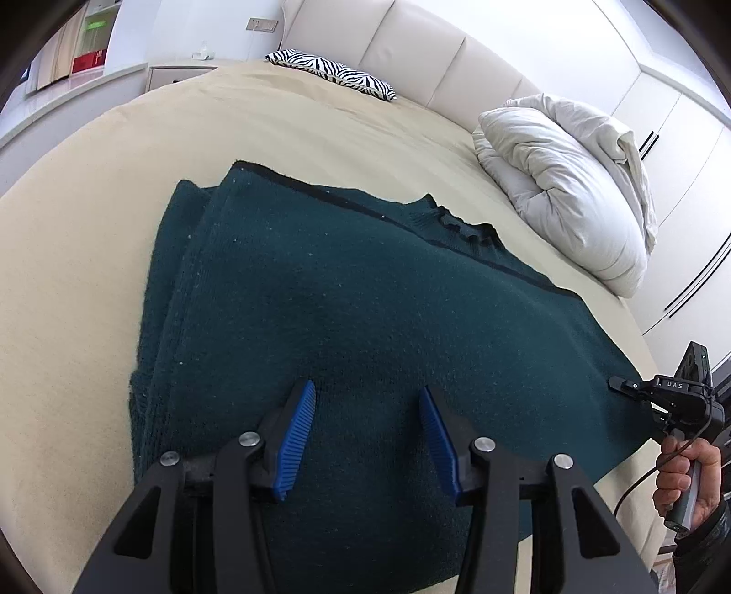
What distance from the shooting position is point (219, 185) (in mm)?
150

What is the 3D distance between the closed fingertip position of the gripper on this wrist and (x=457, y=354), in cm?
5.8

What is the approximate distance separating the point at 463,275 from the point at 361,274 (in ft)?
0.285

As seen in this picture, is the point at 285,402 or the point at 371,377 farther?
the point at 371,377

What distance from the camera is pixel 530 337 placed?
0.197 m

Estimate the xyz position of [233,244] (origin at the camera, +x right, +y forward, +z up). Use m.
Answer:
(-0.067, 0.128, 0.036)

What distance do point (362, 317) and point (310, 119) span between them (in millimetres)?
399

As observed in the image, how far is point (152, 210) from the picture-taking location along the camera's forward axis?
0.135m

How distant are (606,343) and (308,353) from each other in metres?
0.402

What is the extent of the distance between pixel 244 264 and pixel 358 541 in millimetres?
131

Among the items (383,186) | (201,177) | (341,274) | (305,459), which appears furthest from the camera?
(383,186)

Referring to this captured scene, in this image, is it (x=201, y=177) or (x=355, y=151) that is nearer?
(x=201, y=177)

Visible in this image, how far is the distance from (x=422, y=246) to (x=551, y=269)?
13.66 inches

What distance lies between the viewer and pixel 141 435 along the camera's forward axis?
0.231ft

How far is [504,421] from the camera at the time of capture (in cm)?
14.2

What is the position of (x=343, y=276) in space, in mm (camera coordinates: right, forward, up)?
(-12, 149, 21)

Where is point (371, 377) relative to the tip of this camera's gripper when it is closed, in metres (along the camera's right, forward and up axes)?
(0.003, -0.007, 0.007)

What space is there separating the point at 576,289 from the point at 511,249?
0.700ft

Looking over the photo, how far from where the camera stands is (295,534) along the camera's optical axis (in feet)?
0.248

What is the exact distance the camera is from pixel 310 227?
0.164m

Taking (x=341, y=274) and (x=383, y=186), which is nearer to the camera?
(x=341, y=274)

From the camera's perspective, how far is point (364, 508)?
0.295 feet

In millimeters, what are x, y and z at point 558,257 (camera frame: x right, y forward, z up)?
(408, 485, 125)

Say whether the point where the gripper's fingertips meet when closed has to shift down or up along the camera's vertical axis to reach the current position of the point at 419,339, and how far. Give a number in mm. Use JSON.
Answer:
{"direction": "up", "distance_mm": 23}

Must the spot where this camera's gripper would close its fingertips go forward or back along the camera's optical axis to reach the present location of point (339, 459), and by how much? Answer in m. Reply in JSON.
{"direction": "back", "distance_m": 0.032}

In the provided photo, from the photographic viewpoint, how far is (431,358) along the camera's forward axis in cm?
14.3

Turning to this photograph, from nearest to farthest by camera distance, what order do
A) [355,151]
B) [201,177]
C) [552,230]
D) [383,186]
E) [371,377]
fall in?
[371,377]
[201,177]
[383,186]
[355,151]
[552,230]
